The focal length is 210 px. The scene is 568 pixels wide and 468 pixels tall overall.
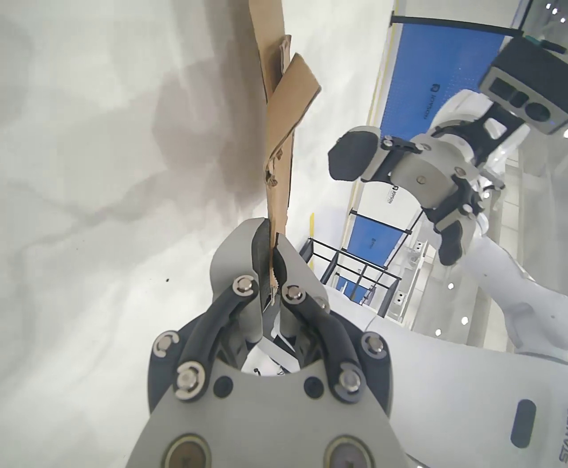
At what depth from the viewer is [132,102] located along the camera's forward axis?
0.104 metres

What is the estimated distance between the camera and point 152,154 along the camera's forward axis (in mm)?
125

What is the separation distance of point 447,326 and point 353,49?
5.461m

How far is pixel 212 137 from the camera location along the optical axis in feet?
0.516

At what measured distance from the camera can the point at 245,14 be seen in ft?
0.439

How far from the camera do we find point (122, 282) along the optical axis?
14.1cm

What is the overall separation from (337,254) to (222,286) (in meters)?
2.335

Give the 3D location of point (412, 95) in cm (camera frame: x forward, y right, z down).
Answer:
(231.8, 160.9, -162.9)

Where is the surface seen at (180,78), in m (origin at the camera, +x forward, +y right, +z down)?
(0.119, -0.053, -0.093)

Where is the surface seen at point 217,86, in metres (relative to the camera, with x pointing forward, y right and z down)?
(0.142, -0.037, -0.104)

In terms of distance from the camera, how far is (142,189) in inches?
5.04

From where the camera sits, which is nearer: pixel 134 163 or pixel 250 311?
pixel 250 311

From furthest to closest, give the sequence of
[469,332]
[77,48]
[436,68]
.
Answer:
[469,332] > [436,68] > [77,48]

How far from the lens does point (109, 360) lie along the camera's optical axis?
156 mm

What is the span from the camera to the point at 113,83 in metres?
0.094

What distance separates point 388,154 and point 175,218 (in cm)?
19.8

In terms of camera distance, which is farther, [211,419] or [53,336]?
[53,336]

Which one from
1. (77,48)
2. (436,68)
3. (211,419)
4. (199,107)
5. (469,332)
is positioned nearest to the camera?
(211,419)

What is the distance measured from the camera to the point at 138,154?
0.118 metres

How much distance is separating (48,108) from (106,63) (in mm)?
33

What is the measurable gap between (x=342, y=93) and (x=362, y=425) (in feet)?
1.337

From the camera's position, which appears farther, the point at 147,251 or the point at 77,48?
the point at 147,251

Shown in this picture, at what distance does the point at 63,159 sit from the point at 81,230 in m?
0.037
